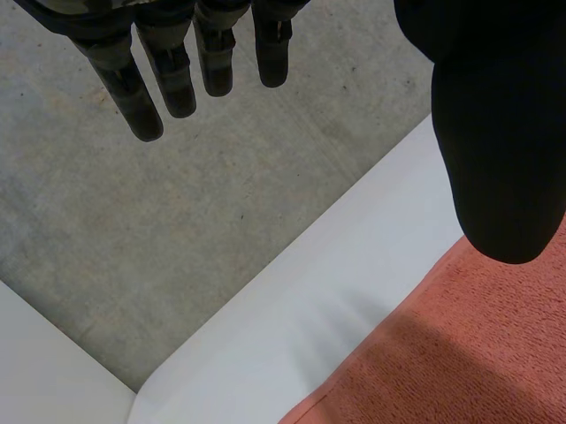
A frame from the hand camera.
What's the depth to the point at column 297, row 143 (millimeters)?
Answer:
651
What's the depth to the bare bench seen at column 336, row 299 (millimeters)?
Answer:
374
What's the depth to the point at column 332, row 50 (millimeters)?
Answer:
647
